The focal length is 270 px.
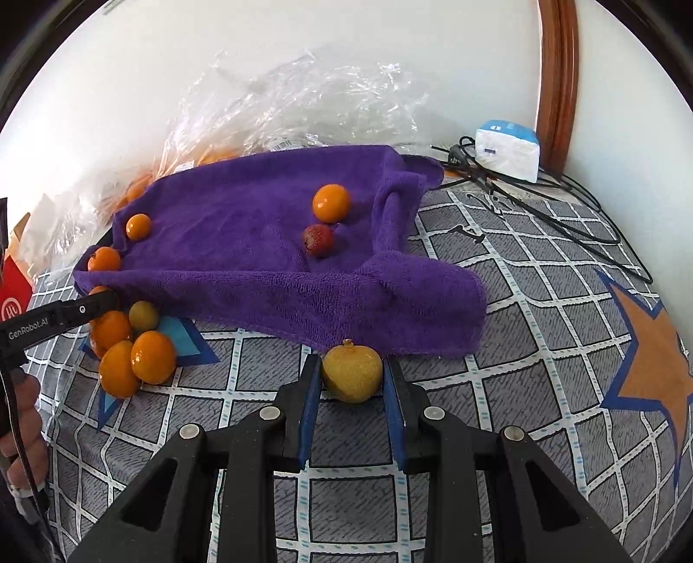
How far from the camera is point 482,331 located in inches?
5.26

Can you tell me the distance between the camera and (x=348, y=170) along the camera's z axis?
0.848ft

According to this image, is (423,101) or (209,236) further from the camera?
(423,101)

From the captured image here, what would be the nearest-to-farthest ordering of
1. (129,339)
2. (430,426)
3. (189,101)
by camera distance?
(430,426), (129,339), (189,101)

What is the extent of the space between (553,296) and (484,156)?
0.229m

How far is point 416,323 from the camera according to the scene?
12.5 centimetres

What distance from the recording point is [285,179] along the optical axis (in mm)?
275

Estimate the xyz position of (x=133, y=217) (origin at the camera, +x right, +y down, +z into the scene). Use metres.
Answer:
(-0.253, -0.091, 0.224)

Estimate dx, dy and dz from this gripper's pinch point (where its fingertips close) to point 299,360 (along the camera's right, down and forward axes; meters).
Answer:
(-0.029, -0.002, 0.008)

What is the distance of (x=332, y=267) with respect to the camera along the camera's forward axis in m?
0.174

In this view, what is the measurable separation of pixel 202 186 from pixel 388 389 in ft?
1.087

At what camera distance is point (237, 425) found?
0.220ft

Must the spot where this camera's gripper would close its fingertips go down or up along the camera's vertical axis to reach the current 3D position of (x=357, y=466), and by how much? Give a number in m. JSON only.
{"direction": "down", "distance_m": 0.038}

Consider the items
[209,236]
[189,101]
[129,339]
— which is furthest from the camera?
[189,101]

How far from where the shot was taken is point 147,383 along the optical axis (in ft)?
0.423

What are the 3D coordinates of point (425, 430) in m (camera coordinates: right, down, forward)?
(0.022, 0.041, 0.071)

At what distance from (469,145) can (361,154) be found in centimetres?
22.9

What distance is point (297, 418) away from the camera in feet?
0.244

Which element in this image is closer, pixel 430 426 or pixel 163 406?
pixel 430 426

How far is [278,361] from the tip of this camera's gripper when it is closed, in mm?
41

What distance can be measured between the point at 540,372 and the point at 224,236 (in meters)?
0.252

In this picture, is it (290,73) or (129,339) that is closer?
(129,339)

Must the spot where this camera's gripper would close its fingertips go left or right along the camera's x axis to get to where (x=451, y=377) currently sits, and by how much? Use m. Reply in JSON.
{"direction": "right", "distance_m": 0.048}

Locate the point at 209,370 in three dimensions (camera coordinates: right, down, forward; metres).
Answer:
(-0.083, 0.044, 0.137)

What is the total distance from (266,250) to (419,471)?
175 millimetres

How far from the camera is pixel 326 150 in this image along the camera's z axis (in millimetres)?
259

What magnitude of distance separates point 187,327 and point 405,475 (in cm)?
15.8
